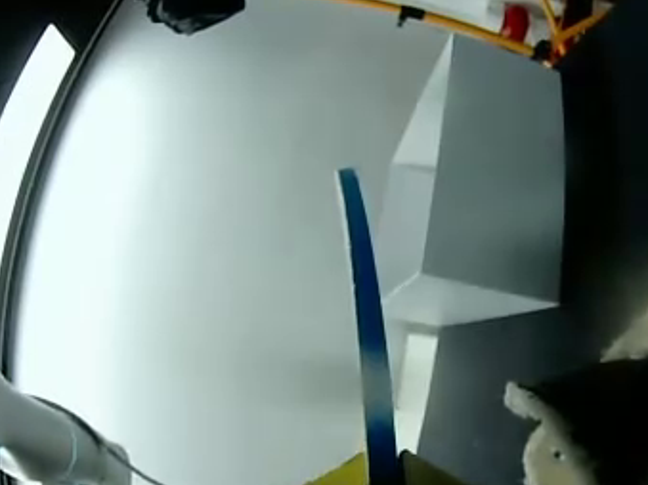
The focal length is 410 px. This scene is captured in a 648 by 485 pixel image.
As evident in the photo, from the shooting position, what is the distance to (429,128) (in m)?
0.603

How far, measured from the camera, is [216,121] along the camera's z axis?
171.1 centimetres

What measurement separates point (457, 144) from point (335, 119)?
1428 mm

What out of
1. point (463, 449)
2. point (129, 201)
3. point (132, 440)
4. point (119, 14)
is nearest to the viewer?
point (463, 449)

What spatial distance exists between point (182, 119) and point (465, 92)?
5.283 feet

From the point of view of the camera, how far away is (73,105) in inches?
69.34

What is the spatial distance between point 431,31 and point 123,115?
155.1cm

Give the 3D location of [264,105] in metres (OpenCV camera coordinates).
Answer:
(-0.275, -0.613, 1.725)

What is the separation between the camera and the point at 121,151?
1691mm

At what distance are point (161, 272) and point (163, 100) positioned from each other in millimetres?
817

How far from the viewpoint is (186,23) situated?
49.86 inches

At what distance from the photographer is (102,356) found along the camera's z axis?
59.57 inches

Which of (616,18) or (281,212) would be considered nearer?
(616,18)

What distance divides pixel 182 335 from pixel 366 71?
1398 mm

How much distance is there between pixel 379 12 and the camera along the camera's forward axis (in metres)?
1.848

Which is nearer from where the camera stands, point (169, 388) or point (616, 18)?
point (616, 18)

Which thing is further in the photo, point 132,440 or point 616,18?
point 132,440

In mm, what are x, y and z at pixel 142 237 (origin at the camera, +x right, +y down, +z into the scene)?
(-778, -45, 1609)

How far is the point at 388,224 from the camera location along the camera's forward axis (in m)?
0.717

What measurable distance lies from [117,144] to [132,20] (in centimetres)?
84.6

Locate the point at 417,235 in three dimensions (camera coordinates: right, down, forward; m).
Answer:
(0.166, -0.014, 0.708)

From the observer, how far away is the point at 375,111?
1725 mm

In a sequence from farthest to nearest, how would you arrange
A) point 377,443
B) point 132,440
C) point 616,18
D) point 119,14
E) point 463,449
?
point 119,14 > point 132,440 > point 463,449 > point 616,18 > point 377,443
